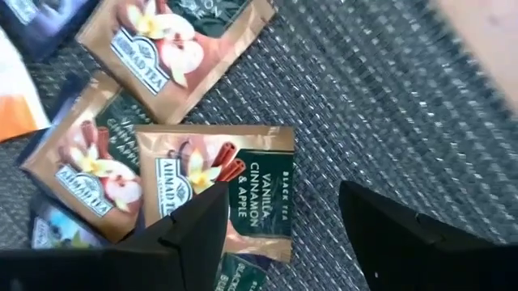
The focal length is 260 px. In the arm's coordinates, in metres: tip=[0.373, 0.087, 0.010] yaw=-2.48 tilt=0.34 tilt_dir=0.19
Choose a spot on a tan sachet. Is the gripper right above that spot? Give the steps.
Tan sachet: pixel (193, 154)
Spot straight below the gripper: (296, 178)
Error right in the picture ≈ -0.050 m
Error up in the picture ≈ 0.009 m
Picture right, in the arm's axes = (cos(yaw), sin(yaw)) = (cos(-2.48), sin(-2.48)) = (-0.789, -0.614)
Picture up, in the arm's axes = (-sin(yaw), cos(yaw)) = (0.614, -0.789)
Move = error right × picture right + error up × picture up = -0.050 × (-0.789, -0.614) + 0.009 × (0.614, -0.789) = (0.045, 0.024) m
Goal = tip + move = (0.373, 0.087) + (0.045, 0.024) = (0.418, 0.111) m
Length of the move = √(0.045² + 0.024²) = 0.051 m
Lined up (within 0.02 m)? 0.051 ≥ 0.02, so no
